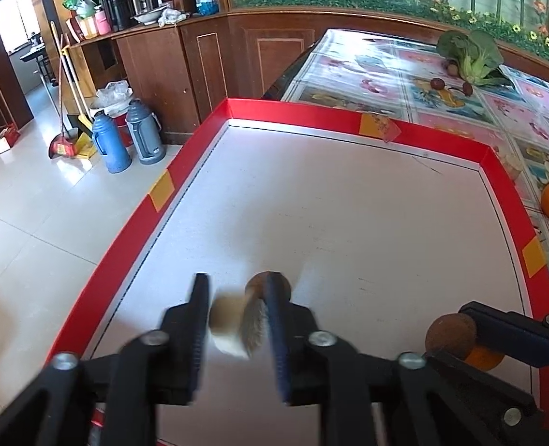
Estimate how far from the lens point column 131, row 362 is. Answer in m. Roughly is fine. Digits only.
0.06
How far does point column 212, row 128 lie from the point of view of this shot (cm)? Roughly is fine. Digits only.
23
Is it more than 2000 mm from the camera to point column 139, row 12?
no
